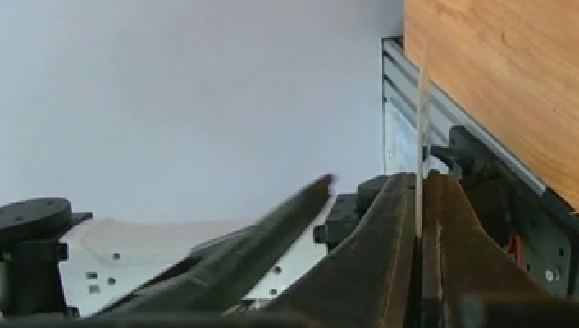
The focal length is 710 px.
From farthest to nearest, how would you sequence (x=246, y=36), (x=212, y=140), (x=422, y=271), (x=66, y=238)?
(x=212, y=140) → (x=246, y=36) → (x=66, y=238) → (x=422, y=271)

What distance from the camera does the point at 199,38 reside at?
0.746m

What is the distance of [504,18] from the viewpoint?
0.504 meters

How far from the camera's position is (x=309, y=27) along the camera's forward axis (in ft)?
2.496

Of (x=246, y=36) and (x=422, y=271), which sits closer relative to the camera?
(x=422, y=271)

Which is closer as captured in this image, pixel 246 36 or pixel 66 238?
pixel 66 238

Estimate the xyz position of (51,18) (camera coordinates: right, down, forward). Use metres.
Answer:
(-0.222, -0.140, 0.712)

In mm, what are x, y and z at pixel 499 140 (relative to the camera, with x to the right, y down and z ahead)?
(170, -19, 551)

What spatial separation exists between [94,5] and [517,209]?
1.472 feet

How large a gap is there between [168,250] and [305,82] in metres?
0.320

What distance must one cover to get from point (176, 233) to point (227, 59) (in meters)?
0.271

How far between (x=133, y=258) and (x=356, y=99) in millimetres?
367

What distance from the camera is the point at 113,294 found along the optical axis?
52.8cm

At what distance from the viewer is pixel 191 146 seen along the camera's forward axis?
80.2cm

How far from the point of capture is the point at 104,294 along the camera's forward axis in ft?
1.734

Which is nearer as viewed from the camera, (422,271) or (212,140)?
(422,271)

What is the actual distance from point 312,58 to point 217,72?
10.3 centimetres

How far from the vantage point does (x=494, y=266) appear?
0.090 metres

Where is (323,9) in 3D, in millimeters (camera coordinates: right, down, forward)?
(38, -167, 753)

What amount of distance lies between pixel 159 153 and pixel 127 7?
0.164 meters

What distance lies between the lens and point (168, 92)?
0.767 m

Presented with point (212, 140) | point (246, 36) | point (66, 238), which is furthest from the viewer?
point (212, 140)

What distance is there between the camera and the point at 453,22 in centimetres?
59.9
